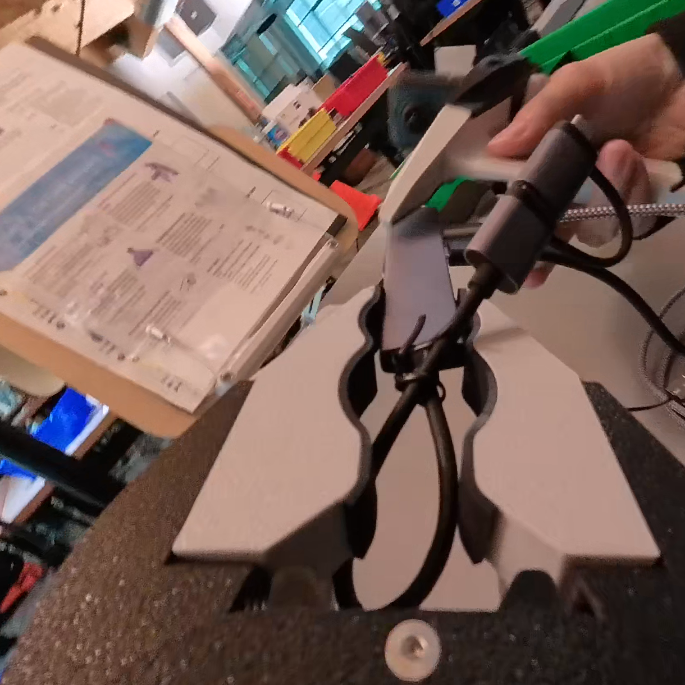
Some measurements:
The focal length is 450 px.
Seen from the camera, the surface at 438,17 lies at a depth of 336.4 centimetres.
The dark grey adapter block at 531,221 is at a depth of 10.6 centimetres.
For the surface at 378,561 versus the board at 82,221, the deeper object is the board at 82,221.
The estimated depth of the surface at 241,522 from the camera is 7.1 centimetres.
